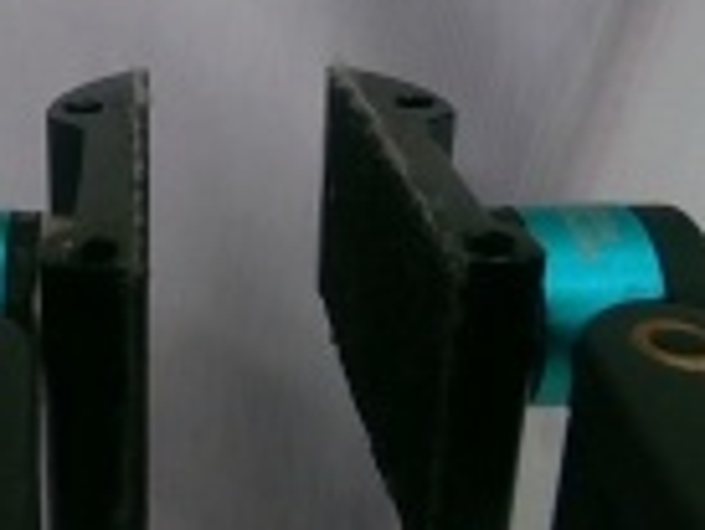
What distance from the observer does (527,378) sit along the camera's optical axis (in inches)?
3.19

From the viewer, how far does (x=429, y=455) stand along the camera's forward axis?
83mm

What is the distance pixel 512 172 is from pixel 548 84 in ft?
0.045

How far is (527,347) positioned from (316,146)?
6.2 cm

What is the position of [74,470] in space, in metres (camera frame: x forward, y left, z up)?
(0.078, 0.020, -0.014)

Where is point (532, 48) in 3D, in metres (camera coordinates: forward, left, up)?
(0.146, -0.022, 0.027)

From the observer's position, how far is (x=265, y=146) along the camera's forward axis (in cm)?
13.6

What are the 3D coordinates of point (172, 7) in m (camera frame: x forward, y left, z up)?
(0.142, 0.023, 0.034)

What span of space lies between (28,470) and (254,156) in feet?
0.264

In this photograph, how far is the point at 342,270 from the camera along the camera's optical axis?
0.103 metres

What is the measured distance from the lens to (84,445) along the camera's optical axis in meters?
0.078

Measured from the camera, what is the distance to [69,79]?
137 mm

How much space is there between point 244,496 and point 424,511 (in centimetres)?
3.9

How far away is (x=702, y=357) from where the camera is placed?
76mm

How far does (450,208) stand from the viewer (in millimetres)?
83

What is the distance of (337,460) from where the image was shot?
0.401ft
